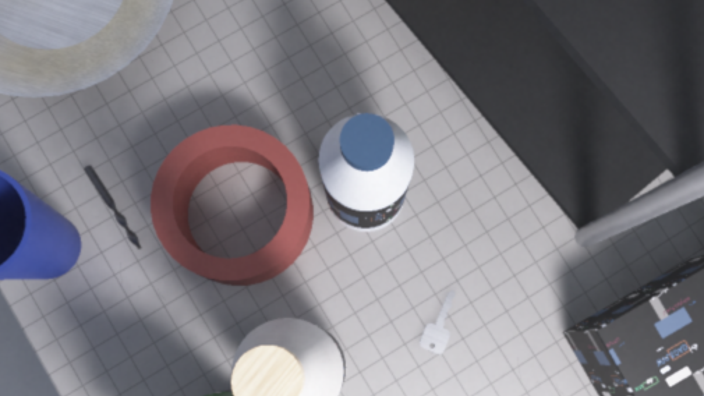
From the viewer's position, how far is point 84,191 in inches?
23.46

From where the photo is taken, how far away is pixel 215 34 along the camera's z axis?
617mm

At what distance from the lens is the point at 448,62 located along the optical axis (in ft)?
1.97

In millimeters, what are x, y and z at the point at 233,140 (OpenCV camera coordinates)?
(-79, -39, 552)

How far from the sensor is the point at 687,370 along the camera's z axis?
485 millimetres

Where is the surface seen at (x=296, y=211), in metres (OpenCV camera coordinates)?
(-0.037, 0.009, 0.543)

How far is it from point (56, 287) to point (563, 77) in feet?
1.30

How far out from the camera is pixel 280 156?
550 millimetres

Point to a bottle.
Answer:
[365,170]

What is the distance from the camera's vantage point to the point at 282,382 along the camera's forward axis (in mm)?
344

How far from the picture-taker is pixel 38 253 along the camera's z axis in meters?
0.50

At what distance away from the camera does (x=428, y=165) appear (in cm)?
59.7
